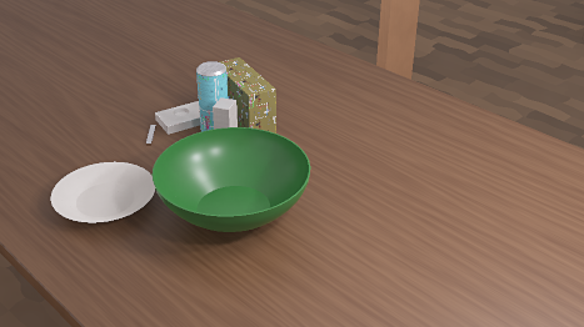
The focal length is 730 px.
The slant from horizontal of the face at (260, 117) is 90 deg.
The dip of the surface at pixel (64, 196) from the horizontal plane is 30 deg.
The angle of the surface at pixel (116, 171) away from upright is 60 deg.
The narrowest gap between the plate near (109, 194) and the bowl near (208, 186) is 3.1 centimetres.
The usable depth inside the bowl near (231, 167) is 7.6 centimetres.
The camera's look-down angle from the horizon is 34 deg.
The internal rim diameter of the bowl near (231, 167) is 23.7 centimetres.
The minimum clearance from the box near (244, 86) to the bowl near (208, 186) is 8.0 centimetres.
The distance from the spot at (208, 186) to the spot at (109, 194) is 16.2 centimetres.
